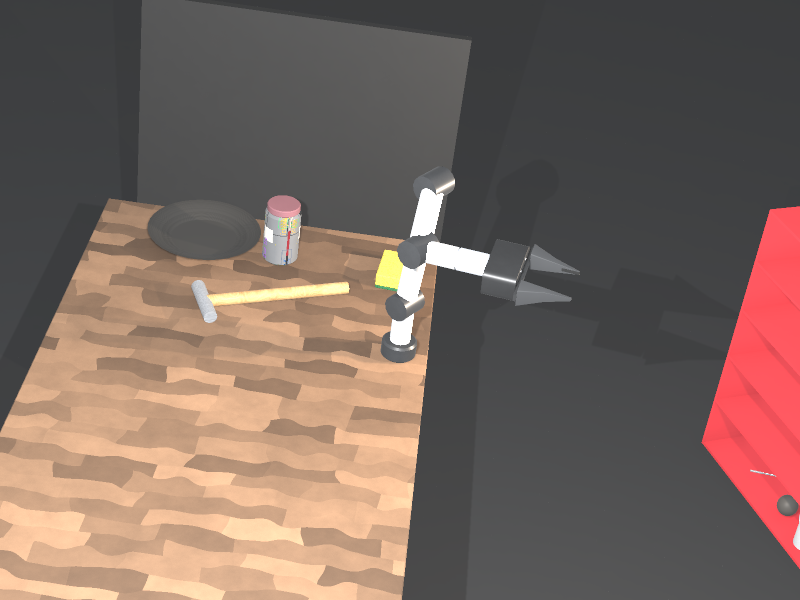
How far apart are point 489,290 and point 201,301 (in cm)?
66.2

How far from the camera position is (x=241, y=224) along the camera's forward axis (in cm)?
327.7

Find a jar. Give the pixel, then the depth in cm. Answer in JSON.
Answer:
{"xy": [281, 230], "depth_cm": 313.1}

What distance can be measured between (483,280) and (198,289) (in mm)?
685

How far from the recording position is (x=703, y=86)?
6325 millimetres

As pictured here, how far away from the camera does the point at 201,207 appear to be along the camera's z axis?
3.307 metres

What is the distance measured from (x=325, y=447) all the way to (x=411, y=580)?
115.3 cm

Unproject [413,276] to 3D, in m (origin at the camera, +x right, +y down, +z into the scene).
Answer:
(0.025, -0.044, 2.850)

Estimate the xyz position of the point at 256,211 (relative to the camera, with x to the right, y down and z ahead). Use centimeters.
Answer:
(-34.7, -21.4, 372.4)

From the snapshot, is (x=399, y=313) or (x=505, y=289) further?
(x=399, y=313)

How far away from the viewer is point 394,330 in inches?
115.46

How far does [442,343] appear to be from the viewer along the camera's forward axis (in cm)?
462.1

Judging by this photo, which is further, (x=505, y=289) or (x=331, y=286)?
(x=331, y=286)

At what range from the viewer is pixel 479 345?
4634 millimetres

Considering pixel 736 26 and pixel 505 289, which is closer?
pixel 505 289

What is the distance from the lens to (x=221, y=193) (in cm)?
370.3

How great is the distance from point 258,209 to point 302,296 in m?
0.685

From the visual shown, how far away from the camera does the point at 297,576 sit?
8.056 ft
